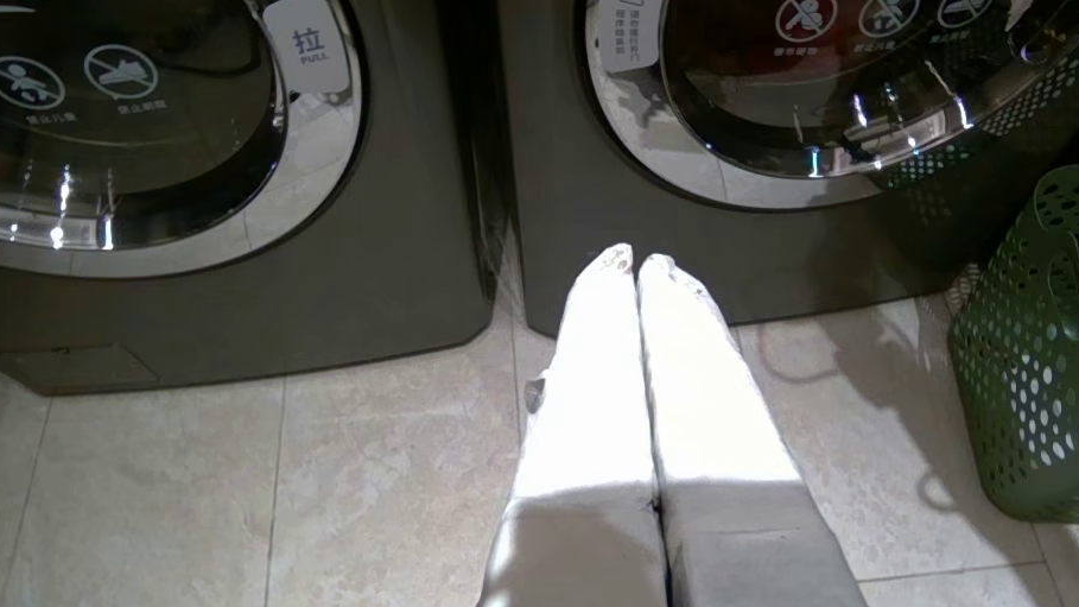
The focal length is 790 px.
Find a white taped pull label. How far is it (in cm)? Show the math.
Location: (629, 0)
Endpoints: (597, 18), (658, 24)
Apparent span = sqrt((658 - 597)^2 + (24 - 18)^2) = 61 px
True span ≈ 5.1 cm
Distance = focal length * true span / apparent span = 790 * 5.1 / 61 = 66.0 cm
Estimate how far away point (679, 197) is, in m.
0.874
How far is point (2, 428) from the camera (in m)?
1.107
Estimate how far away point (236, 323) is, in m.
0.990
